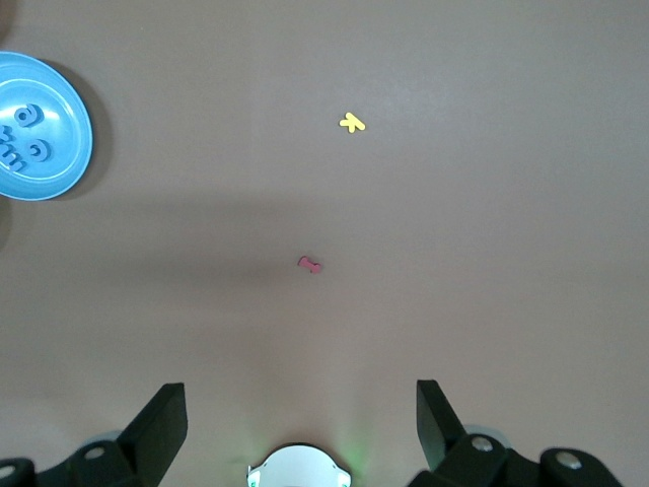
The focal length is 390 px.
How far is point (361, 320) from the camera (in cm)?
65.2
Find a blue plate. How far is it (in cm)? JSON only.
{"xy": [46, 131], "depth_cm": 56.0}
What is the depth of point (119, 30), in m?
0.535
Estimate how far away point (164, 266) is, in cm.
62.2
